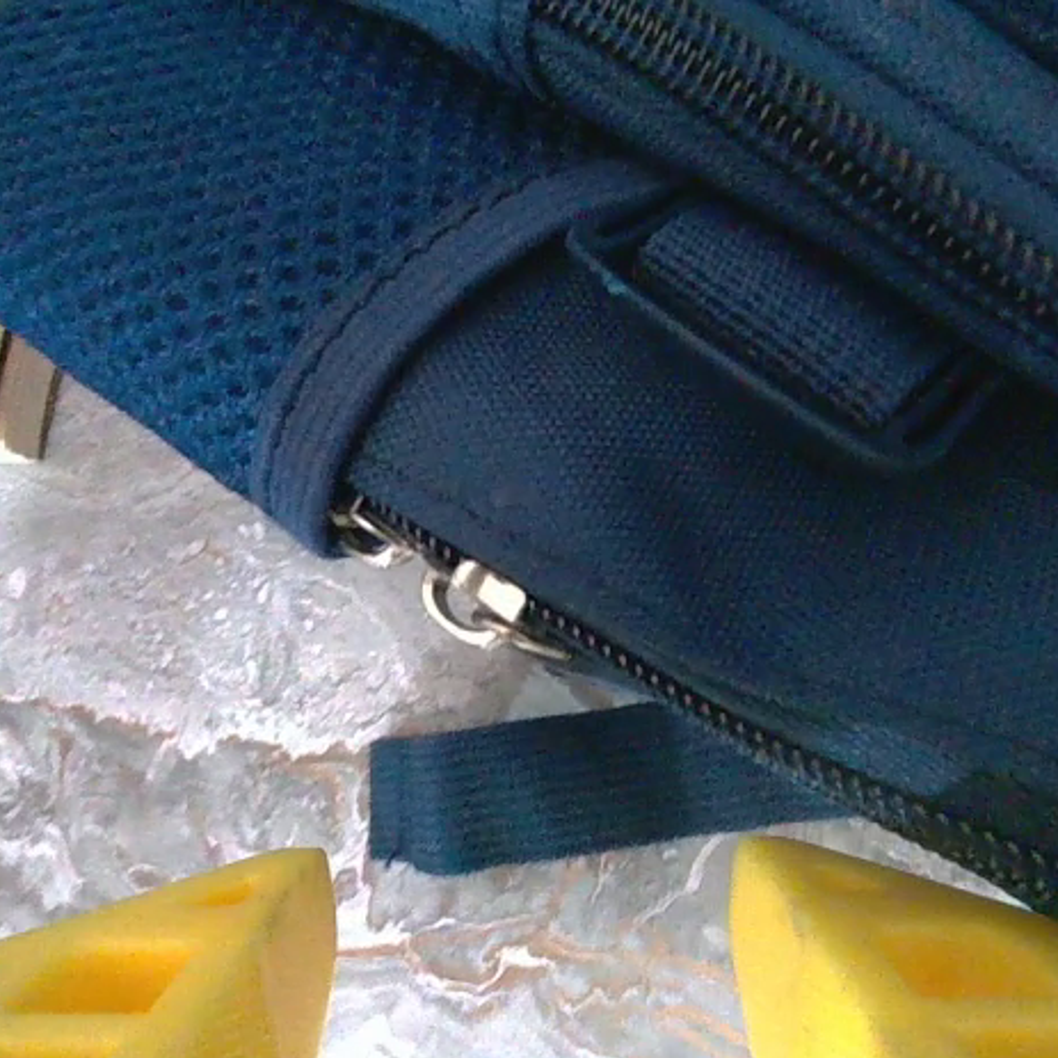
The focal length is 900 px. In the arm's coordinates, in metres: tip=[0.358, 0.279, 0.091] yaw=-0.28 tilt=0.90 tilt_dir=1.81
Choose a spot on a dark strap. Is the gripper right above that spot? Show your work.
Dark strap: pixel (588, 782)
Where the gripper would land: (752, 857)
Gap right in the image ≈ -0.025 m
Gap up in the image ≈ 0.012 m
Image right, in the arm's axes = (cos(yaw), sin(yaw)) = (cos(-0.28), sin(-0.28)) = (0.961, -0.276)
Image up, in the arm's axes = (-sin(yaw), cos(yaw)) = (0.276, 0.961)
Move = gap right * image right + gap up * image up = -0.025 * (0.961, -0.276) + 0.012 * (0.276, 0.961) = (-0.021, 0.018) m
New position = tip + move = (0.358, 0.279) + (-0.021, 0.018) = (0.337, 0.297) m
Distance to move = sqrt((-0.021)^2 + 0.018^2) = 0.028 m
Lined up (within 0.02 m)? 0.028 >= 0.02, so no
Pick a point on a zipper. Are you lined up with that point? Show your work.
Zipper: pixel (780, 115)
Where the gripper would land: (752, 857)
Gap right in the image ≈ 0.040 m
Gap up in the image ≈ 0.055 m
Image right, in the arm's axes = (cos(yaw), sin(yaw)) = (cos(-0.28), sin(-0.28)) = (0.961, -0.276)
Image up, in the arm's axes = (-sin(yaw), cos(yaw)) = (0.276, 0.961)
Move = gap right * image right + gap up * image up = 0.040 * (0.961, -0.276) + 0.055 * (0.276, 0.961) = (0.054, 0.042) m
New position = tip + move = (0.358, 0.279) + (0.054, 0.042) = (0.412, 0.321) m
Distance to move = sqrt(0.054^2 + 0.042^2) = 0.068 m
Lined up (within 0.02 m)? 0.068 >= 0.02, so no
